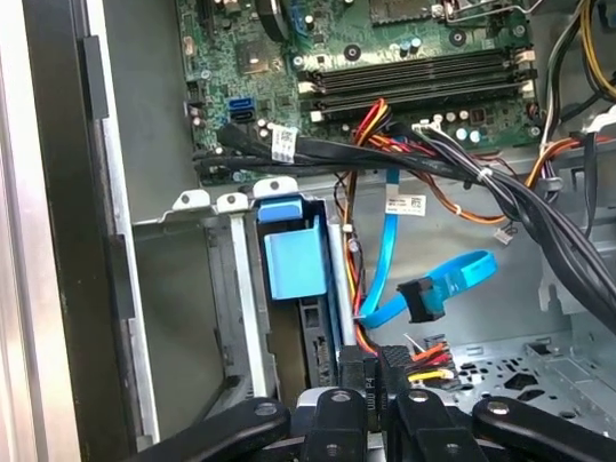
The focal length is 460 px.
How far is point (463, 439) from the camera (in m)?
0.09
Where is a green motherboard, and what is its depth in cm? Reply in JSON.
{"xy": [311, 13], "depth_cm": 32.5}
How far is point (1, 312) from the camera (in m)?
0.35
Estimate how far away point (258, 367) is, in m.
0.18
